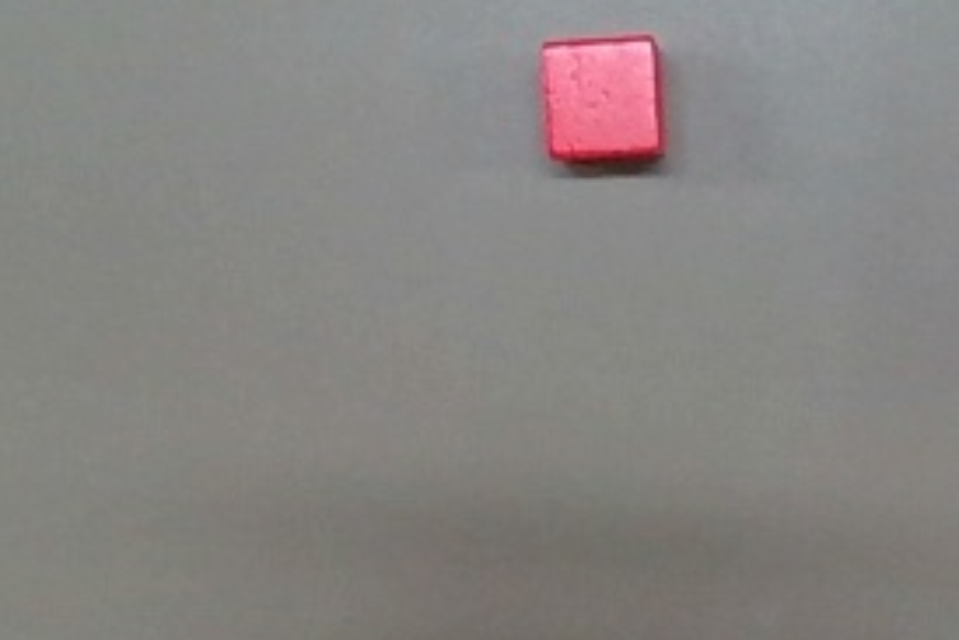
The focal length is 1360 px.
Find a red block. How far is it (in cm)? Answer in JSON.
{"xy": [600, 82], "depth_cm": 57.0}
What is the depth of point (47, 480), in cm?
65.7
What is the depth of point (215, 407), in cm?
64.7
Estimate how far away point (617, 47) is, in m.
0.568
